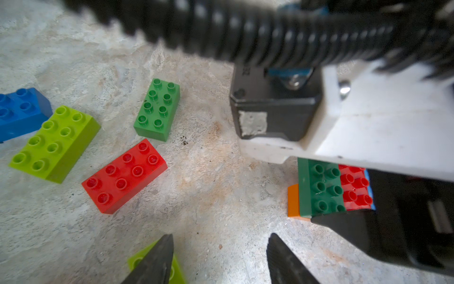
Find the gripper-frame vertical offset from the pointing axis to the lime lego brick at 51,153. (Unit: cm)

Up 2.5 centimetres.

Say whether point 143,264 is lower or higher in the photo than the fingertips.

Lower.

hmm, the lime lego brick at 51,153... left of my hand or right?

Left.

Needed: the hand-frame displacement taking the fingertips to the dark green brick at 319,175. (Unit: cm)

Right 9.1 centimetres, up 0.1 centimetres, forward 5.8 centimetres.

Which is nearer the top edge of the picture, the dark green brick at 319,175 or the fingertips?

The dark green brick at 319,175.

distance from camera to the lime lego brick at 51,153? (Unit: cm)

About 13.3 centimetres.

